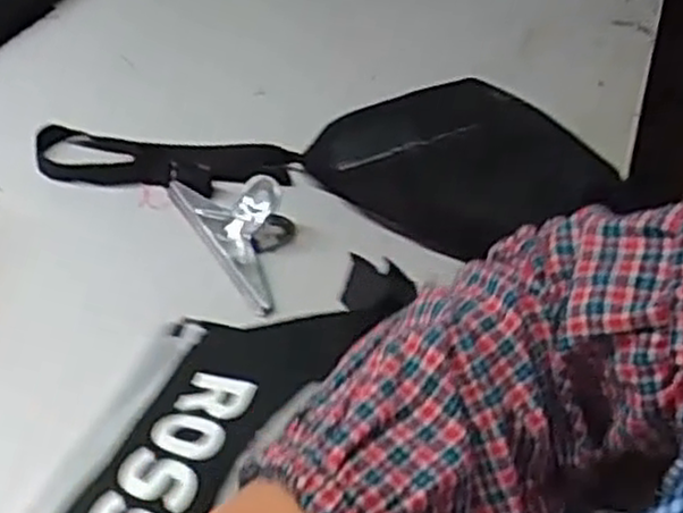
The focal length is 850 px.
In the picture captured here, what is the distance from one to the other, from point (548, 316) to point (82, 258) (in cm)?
40.6

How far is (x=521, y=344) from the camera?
360 mm

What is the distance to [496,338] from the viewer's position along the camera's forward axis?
0.362m

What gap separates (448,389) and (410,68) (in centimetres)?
88.8

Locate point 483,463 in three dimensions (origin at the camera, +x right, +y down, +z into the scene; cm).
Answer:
(5.7, 8.3, 34.5)

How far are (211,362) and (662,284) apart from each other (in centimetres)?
29.4

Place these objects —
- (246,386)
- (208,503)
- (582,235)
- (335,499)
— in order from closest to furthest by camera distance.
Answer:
(335,499) → (582,235) → (208,503) → (246,386)

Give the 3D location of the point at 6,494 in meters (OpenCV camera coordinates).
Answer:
(-0.203, 0.144, 0.502)

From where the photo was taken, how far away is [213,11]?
105.1 cm

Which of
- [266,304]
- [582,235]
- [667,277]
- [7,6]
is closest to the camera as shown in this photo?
[667,277]

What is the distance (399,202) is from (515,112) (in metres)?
0.118

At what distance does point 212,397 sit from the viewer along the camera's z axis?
20.47 inches

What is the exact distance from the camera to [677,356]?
12.47 inches

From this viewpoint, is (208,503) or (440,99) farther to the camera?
(440,99)

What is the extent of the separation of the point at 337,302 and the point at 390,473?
1.061 ft

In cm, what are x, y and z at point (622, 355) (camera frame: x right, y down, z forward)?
(10.8, 3.8, 33.8)

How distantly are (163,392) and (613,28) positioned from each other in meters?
0.824

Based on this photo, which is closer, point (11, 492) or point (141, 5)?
point (11, 492)

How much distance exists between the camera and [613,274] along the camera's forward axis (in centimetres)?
34.5

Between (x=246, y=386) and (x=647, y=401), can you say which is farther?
(x=246, y=386)

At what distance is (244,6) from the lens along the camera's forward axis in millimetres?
1063

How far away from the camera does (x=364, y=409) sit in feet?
1.054

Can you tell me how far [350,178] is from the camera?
0.702 m
